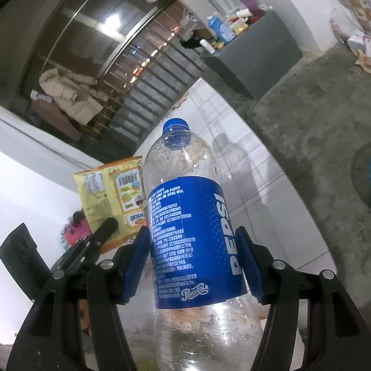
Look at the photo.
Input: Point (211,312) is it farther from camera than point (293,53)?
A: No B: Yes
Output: A
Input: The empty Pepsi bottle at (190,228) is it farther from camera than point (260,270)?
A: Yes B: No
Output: A
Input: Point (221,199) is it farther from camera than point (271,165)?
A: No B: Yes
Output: A
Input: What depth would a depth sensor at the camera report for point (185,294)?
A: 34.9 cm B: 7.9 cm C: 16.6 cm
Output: B
